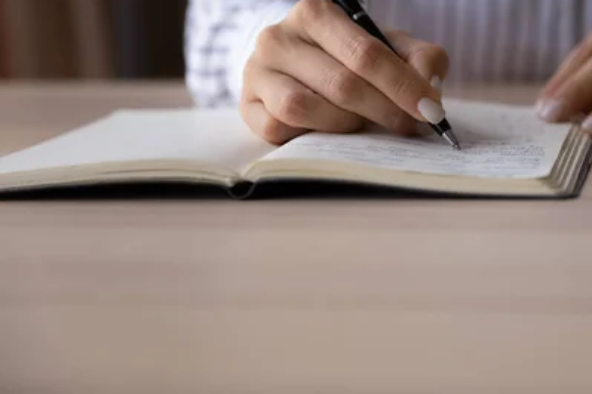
The notebook page near x=429, y=153 appears at a camera distance of 0.714 m.
The 3D distance between the black pen near x=352, y=5 and the shirt cuff near x=250, y=37 comes to 0.139 m.
From the notebook page near x=429, y=153 to pixel x=488, y=71 it is 0.373 m.
